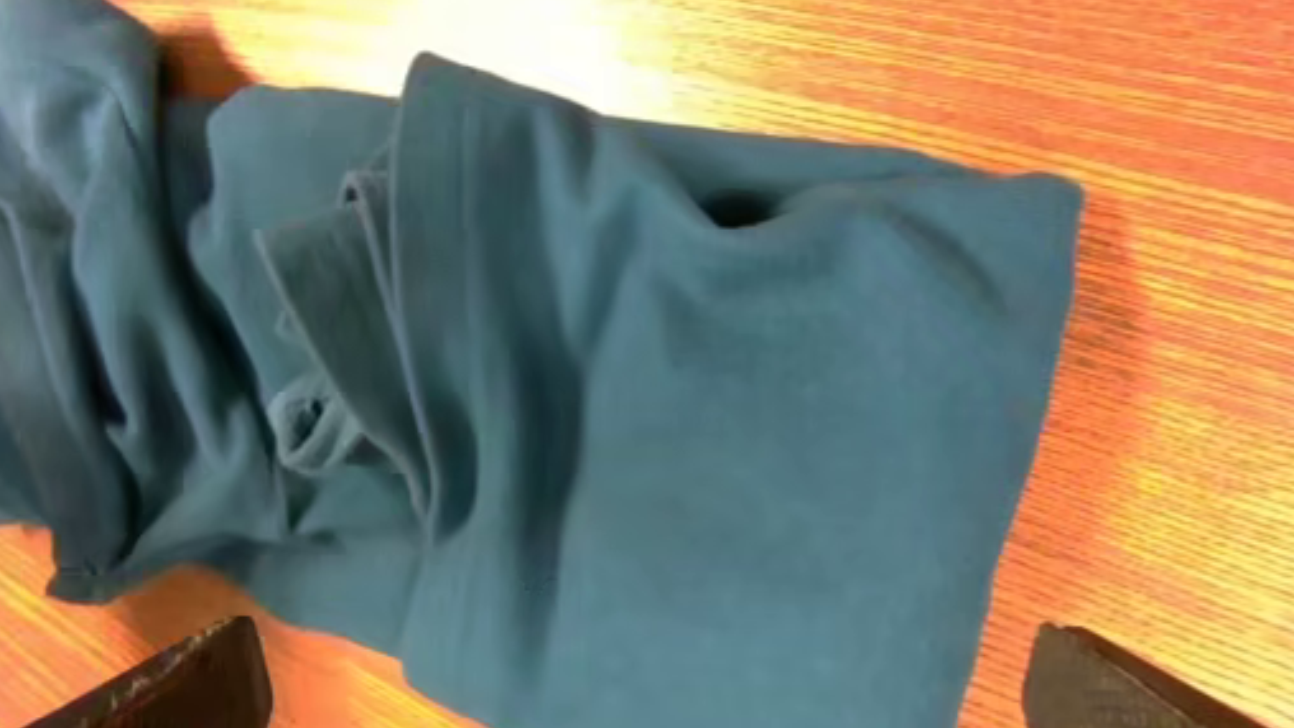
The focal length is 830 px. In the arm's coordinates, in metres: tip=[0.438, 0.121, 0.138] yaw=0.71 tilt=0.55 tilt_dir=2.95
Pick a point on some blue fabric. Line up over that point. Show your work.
Blue fabric: at (556, 378)
Where the gripper would land: (827, 506)
Error right in the image ≈ -0.070 m
Error up in the image ≈ 0.029 m
Image right, in the arm's axes = (cos(yaw), sin(yaw)) = (cos(0.71), sin(0.71)) = (0.758, 0.652)
Image up, in the arm's axes = (-sin(yaw), cos(yaw)) = (-0.652, 0.758)
Move = error right × image right + error up × image up = -0.070 × (0.758, 0.652) + 0.029 × (-0.652, 0.758) = (-0.072, -0.024) m
Goal = tip + move = (0.438, 0.121) + (-0.072, -0.024) = (0.366, 0.097) m
Length of the move = √((-0.072)² + (-0.024)²) = 0.076 m
Lined up before the move (within 0.02 m)? 0.076 ≥ 0.02, so no
